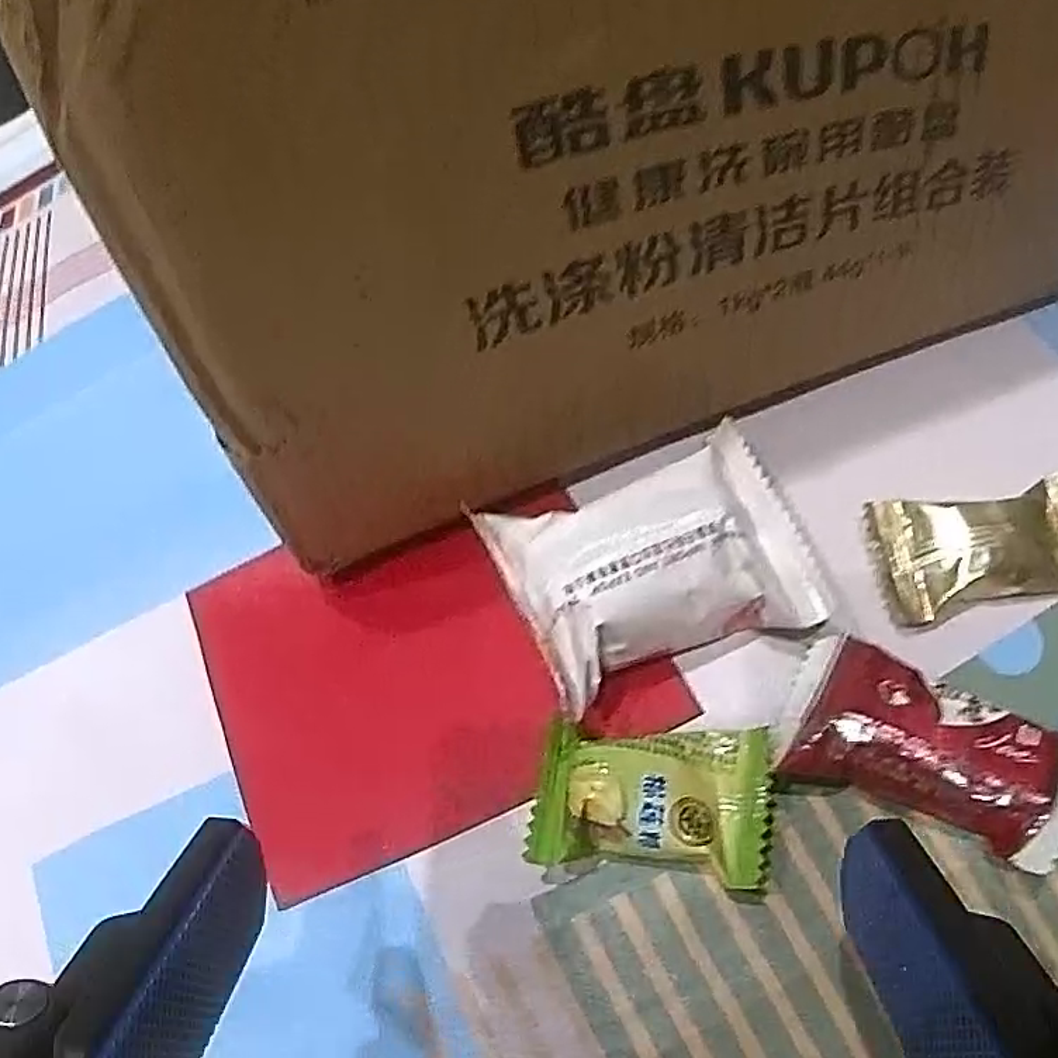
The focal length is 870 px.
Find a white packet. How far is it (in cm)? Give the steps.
Pixel: (699, 553)
Edges: (523, 616), (792, 515)
Size in the image = √((792 − 523)² + (616 − 515)²) = 287 px
Physical size ≈ 5.9 cm
Depth = focal length × physical size / size in the image = 870 × 5.9 / 287 = 17.9 cm
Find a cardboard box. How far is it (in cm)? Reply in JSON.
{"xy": [504, 128], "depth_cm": 12.3}
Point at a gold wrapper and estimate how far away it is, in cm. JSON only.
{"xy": [941, 553], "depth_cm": 17.5}
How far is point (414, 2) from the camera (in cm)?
10.0
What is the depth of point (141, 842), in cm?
17.4
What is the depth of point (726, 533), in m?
0.164
